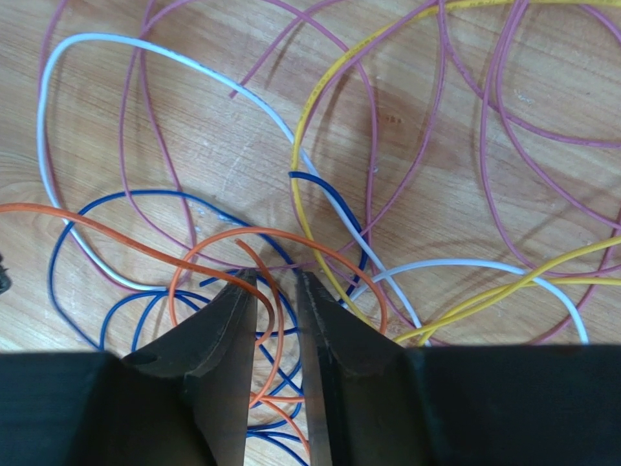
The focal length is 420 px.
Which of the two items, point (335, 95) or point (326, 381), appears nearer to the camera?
point (326, 381)

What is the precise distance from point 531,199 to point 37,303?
204 millimetres

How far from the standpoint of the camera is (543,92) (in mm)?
117

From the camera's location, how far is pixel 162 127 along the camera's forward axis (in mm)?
139

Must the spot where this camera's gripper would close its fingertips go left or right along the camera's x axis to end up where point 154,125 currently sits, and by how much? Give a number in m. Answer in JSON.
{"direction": "left", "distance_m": 0.041}

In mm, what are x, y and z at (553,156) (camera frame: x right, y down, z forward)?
(69, -22, 123)

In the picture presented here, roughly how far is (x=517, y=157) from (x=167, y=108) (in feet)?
0.360

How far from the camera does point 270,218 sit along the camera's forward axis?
0.478ft

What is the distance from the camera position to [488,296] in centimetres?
13.8

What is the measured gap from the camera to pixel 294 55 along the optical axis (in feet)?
0.403

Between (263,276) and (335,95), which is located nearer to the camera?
(335,95)

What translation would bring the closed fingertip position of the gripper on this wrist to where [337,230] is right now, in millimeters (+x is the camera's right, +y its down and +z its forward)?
(21, -18, -6)

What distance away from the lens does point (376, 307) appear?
153mm

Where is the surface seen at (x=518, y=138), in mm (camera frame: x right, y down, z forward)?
(59, -27, 123)

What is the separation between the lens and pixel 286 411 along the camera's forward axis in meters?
0.181

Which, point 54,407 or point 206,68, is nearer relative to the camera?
point 54,407

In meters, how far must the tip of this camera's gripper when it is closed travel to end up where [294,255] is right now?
0.010

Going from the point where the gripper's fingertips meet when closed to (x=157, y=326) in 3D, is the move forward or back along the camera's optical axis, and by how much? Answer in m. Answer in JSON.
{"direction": "forward", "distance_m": 0.026}

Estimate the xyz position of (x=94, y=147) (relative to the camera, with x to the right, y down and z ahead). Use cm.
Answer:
(-7.9, -3.1, 14.6)

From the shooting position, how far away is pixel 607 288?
136mm

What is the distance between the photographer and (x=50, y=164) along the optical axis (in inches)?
5.98

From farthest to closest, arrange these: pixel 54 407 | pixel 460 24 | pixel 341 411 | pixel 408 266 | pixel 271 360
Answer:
pixel 271 360 > pixel 408 266 > pixel 460 24 > pixel 341 411 > pixel 54 407

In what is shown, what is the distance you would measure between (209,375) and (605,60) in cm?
12.3

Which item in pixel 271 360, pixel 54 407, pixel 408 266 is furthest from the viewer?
pixel 271 360

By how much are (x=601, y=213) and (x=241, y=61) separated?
116mm

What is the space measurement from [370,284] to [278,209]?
4.0cm
